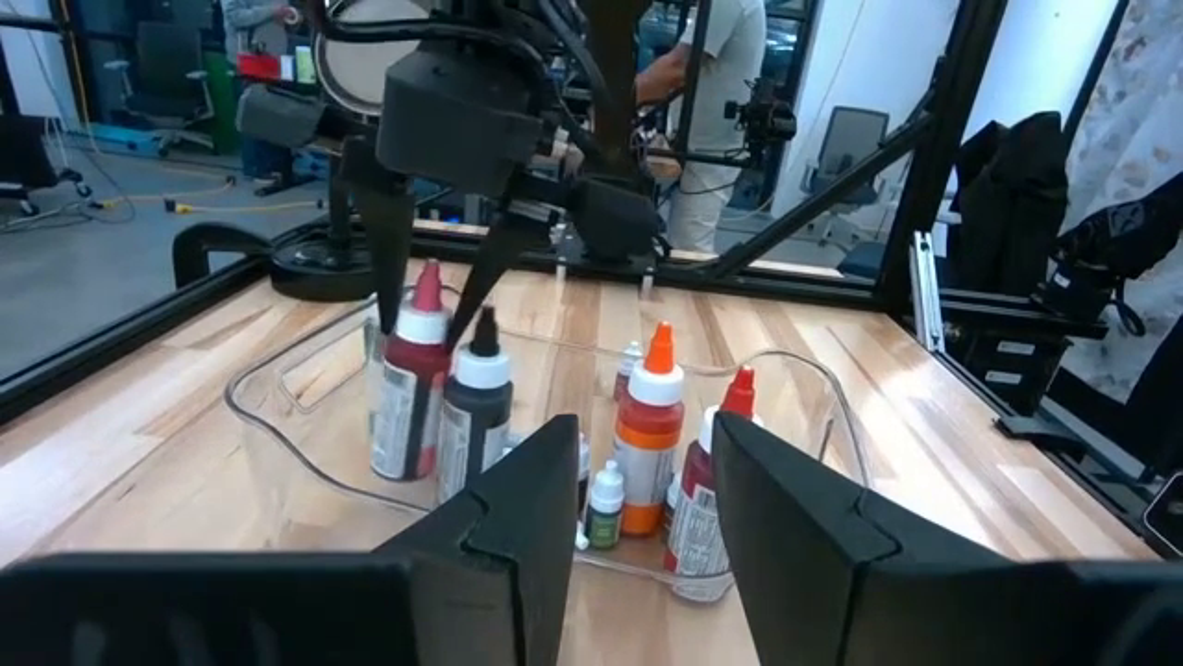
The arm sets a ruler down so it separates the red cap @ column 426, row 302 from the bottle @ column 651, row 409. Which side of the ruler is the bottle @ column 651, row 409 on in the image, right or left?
Right
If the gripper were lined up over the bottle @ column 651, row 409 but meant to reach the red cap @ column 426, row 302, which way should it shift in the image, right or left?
Left
